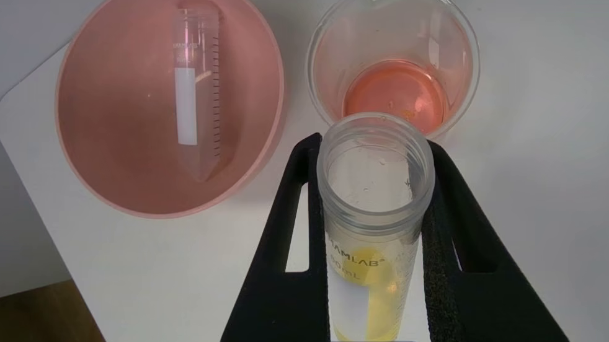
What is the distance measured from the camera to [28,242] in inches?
24.96

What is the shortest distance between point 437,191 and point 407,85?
197mm

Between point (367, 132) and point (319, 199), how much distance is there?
0.082ft

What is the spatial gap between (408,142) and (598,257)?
0.735 ft

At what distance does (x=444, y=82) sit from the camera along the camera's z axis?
0.883 ft

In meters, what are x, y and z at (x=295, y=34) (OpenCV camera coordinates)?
(-0.006, -0.106, 0.309)

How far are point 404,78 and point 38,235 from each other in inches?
24.17

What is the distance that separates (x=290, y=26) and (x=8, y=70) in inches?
9.30

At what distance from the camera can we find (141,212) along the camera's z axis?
24.0 cm

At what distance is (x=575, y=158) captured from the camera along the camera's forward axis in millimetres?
255

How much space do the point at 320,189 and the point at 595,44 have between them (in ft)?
0.860

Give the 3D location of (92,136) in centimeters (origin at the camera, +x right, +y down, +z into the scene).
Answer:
(-13.9, -2.3, 27.3)

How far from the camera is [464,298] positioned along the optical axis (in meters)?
0.071

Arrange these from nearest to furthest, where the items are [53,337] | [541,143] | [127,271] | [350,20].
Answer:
[350,20] < [541,143] < [127,271] < [53,337]

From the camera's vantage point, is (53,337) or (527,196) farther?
(53,337)

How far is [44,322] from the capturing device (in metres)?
1.318

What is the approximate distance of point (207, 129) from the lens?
10.95 inches

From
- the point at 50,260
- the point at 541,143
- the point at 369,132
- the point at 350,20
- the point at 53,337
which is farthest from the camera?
the point at 53,337

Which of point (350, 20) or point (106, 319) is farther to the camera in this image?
point (106, 319)

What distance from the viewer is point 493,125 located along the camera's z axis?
26.9 centimetres

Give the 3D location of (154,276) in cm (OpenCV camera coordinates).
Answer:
(-11.8, 8.4, 32.7)

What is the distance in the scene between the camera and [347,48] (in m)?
0.237
